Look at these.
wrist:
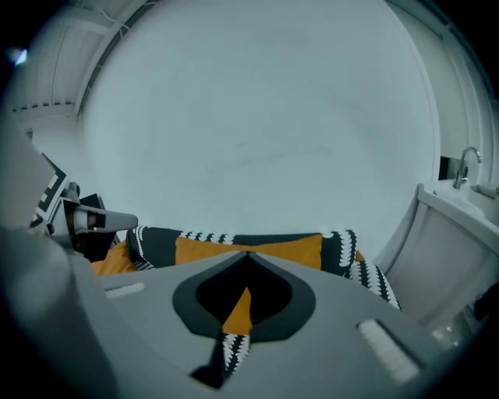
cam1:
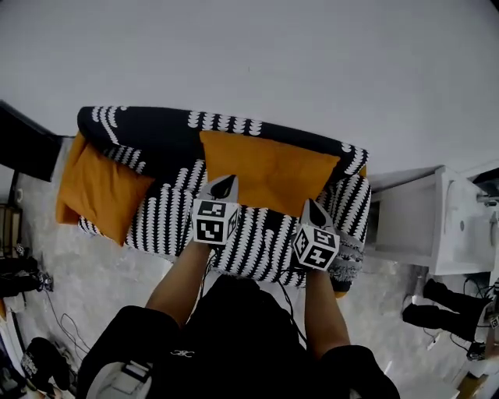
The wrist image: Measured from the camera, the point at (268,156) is thirty-eight centimetres away.
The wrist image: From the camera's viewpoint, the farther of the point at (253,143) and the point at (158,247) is the point at (158,247).
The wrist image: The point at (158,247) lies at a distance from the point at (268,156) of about seventy-nine centimetres.
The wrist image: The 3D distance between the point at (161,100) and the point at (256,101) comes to forty-six centimetres.
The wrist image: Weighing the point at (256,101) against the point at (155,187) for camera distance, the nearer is the point at (256,101).
